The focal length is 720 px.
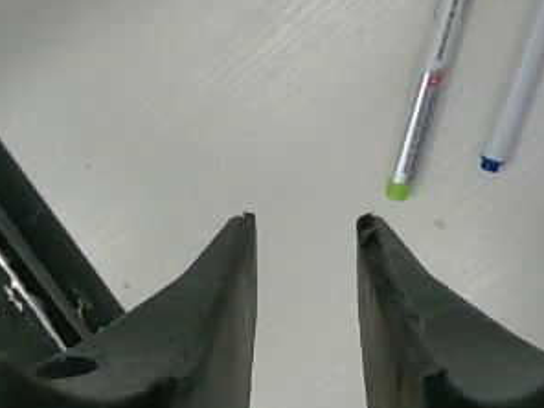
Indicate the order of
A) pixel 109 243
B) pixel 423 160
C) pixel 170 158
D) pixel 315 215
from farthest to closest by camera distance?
pixel 109 243 → pixel 170 158 → pixel 315 215 → pixel 423 160

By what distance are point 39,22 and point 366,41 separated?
159 millimetres

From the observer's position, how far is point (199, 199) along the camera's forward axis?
32.6cm

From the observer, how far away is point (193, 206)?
1.077 feet

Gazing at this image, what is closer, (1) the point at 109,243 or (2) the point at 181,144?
(2) the point at 181,144

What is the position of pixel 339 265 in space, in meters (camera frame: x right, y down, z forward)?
(0.029, 0.026, 0.307)

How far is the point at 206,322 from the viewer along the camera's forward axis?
3.60 inches

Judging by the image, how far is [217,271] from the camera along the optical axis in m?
0.11

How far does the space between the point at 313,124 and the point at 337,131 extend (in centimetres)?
1.1

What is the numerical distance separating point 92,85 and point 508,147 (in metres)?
0.19

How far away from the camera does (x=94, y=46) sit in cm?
33.0

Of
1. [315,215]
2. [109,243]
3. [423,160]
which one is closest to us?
[423,160]

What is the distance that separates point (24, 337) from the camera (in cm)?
38.0

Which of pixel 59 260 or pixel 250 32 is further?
pixel 59 260

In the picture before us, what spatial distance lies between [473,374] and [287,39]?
0.24 meters

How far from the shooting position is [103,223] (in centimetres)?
34.9

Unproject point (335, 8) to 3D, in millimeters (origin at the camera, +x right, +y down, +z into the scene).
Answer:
(26, -79, 282)

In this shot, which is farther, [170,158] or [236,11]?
[170,158]

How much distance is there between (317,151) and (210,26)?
7.1 centimetres

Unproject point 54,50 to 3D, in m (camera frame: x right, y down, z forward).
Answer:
(-0.102, -0.072, 0.338)

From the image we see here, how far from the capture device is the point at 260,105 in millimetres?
305

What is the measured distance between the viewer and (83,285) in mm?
369

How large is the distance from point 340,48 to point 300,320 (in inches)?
4.71
